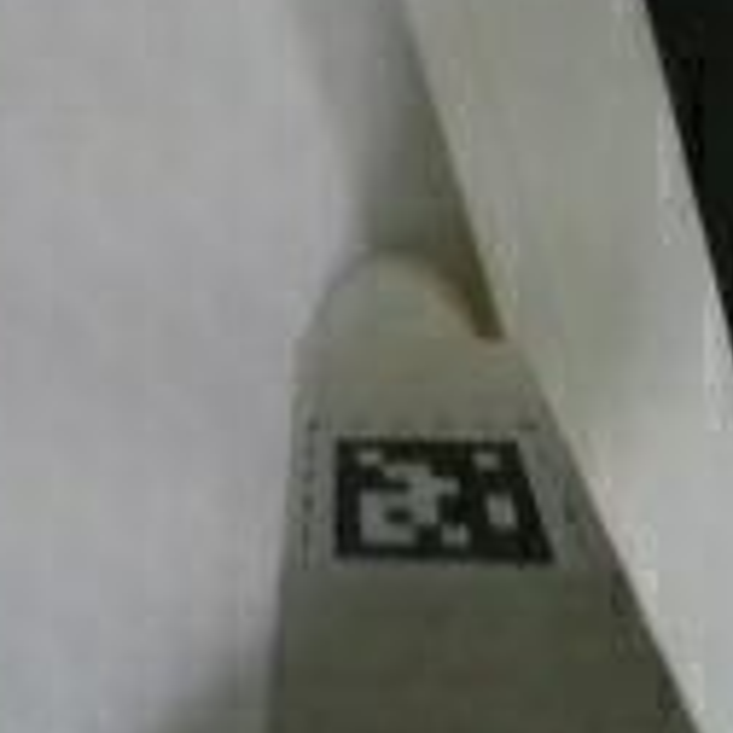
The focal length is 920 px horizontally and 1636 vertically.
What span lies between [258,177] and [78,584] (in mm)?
50

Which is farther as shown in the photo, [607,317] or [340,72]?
[340,72]

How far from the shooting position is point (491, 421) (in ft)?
0.35

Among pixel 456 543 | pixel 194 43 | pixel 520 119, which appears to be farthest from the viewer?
pixel 194 43

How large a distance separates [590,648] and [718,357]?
6.1 centimetres

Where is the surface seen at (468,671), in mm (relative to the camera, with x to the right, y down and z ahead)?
(8, 13, 71)

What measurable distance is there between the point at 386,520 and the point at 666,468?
55 millimetres

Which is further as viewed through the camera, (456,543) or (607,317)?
(607,317)

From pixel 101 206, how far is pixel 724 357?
9.4 centimetres

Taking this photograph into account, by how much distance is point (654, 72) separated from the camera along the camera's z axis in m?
0.12

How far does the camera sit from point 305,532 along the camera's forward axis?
0.09m

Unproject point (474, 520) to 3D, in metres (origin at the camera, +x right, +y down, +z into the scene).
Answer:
(0.010, 0.008, 0.089)

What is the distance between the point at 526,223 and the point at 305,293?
0.137 ft

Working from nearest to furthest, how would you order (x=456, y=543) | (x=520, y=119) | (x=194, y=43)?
(x=456, y=543)
(x=520, y=119)
(x=194, y=43)

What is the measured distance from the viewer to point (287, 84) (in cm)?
14.5

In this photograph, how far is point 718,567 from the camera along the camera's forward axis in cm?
12.9

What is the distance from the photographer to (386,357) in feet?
0.40

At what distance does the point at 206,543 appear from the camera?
0.15 meters

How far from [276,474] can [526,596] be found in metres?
0.08

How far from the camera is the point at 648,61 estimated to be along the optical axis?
0.389 ft

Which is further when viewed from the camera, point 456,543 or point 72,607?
point 72,607

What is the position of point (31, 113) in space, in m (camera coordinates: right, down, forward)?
(-0.052, -0.022, 0.144)

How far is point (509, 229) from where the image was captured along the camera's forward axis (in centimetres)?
12.2
